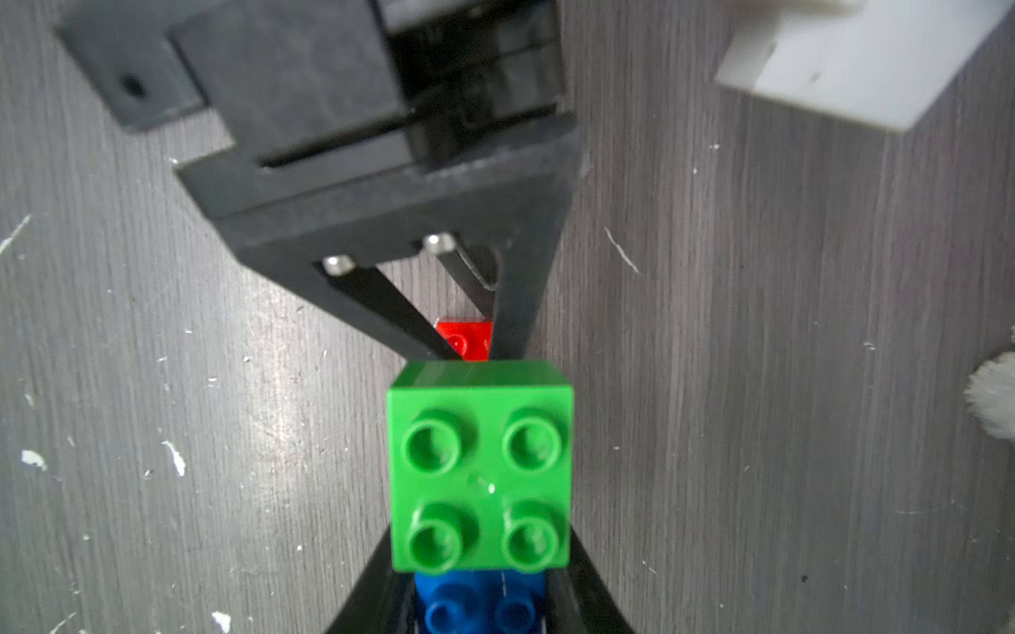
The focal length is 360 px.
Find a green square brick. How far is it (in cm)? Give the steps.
Position in the image: (481, 421)
Edge pixels: (389, 468), (571, 465)
Size in the image = √((571 - 389)² + (468 - 465)²) = 182 px
Real size ≈ 3.1 cm
Distance from the camera = focal length × real size / size in the image = 360 × 3.1 / 182 = 6.1 cm
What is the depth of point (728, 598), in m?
0.17
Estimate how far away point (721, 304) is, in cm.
15.7
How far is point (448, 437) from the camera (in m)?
0.06
